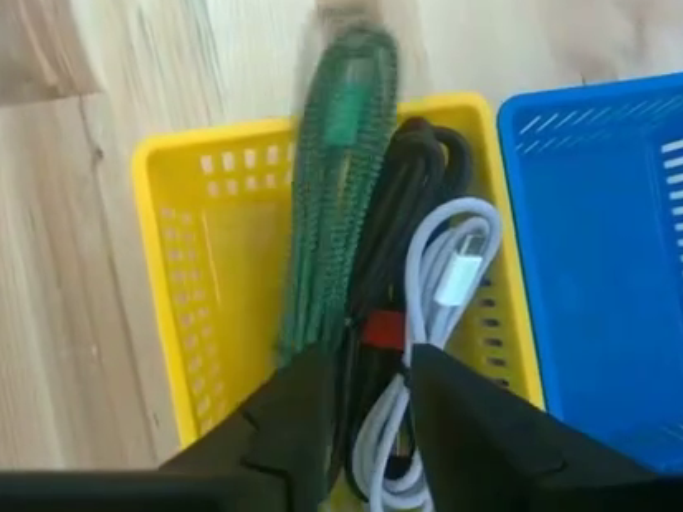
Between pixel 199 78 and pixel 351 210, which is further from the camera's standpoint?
pixel 199 78

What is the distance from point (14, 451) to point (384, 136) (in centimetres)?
17.7

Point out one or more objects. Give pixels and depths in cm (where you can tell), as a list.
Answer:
- white cable (453, 276)
- yellow basket (195, 284): 18.1 cm
- blue basket (665, 253): 24.7 cm
- red band (381, 327)

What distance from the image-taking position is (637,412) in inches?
9.49

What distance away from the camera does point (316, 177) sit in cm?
15.4

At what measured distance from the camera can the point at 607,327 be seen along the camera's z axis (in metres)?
0.242

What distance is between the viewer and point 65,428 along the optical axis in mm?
198

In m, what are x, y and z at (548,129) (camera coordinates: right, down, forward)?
(0.077, -0.047, 0.205)

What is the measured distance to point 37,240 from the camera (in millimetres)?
200

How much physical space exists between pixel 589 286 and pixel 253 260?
0.482 feet

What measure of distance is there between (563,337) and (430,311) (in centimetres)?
9.9

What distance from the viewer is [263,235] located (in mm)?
212

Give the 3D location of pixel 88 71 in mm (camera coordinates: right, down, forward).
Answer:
(-98, -71, 206)

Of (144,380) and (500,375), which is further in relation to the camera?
(144,380)

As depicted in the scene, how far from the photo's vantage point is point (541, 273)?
237 millimetres

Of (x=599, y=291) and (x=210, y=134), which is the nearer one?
(x=210, y=134)

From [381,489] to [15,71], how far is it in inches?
8.03

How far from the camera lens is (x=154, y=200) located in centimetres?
15.6
